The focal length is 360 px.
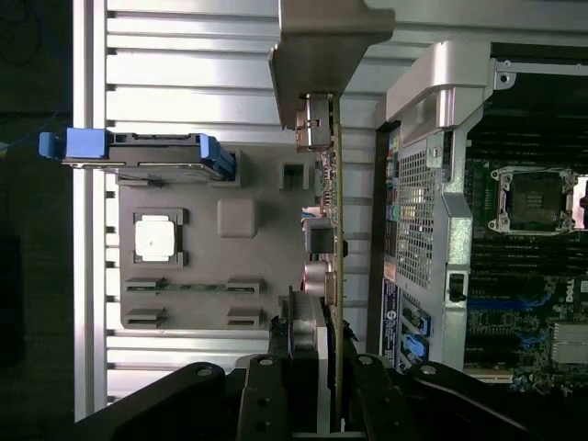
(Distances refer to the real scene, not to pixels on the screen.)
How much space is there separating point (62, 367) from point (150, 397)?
1.495 meters

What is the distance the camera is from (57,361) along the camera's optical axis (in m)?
1.273

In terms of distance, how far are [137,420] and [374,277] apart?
0.343 meters

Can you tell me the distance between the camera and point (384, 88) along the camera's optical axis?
40.7 centimetres

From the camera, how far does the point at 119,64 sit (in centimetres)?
40.1

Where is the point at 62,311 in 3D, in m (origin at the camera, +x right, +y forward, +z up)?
(-0.811, 1.261, -0.307)

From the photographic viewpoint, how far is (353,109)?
16.05 inches

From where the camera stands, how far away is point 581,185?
1.275ft

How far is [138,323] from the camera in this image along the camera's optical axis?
0.385m

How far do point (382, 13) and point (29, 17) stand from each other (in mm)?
1624

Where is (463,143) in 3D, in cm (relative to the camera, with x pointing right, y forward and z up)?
(12.2, 25.9, 5.8)

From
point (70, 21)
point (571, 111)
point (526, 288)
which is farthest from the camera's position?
point (70, 21)

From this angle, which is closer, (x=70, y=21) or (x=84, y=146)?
(x=84, y=146)

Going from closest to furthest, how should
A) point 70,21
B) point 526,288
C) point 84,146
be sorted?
point 84,146
point 526,288
point 70,21

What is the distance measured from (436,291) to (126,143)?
245 mm

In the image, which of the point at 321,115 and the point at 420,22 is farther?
the point at 420,22

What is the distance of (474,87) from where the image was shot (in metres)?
0.243

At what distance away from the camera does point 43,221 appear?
124.8 cm

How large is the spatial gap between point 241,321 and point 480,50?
1.075 ft

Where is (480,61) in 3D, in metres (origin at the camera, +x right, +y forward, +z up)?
(0.126, 0.240, 0.110)

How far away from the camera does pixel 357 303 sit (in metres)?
0.419

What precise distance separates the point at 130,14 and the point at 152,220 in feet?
0.759

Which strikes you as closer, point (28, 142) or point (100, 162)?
point (100, 162)
